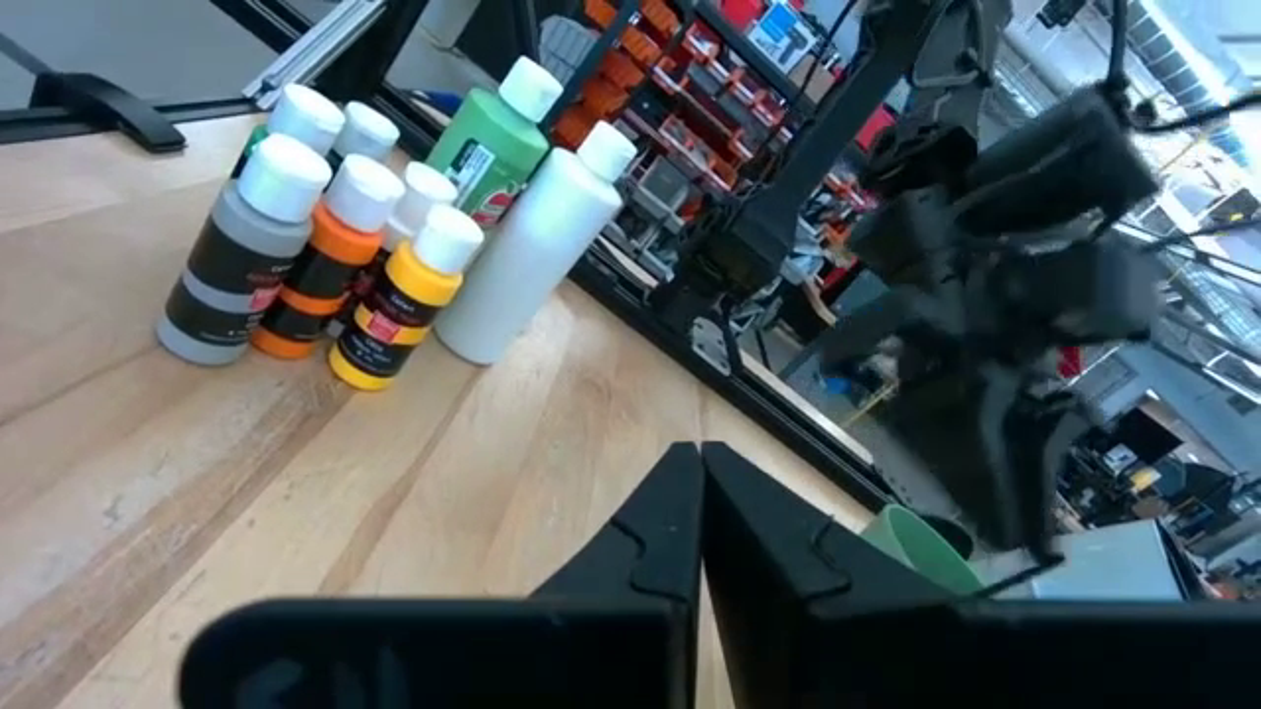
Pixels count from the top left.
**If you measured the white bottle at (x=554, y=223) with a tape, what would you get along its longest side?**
16.1 cm.

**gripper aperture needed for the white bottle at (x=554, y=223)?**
4.7 cm.

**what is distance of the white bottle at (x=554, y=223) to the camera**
35.8 cm.

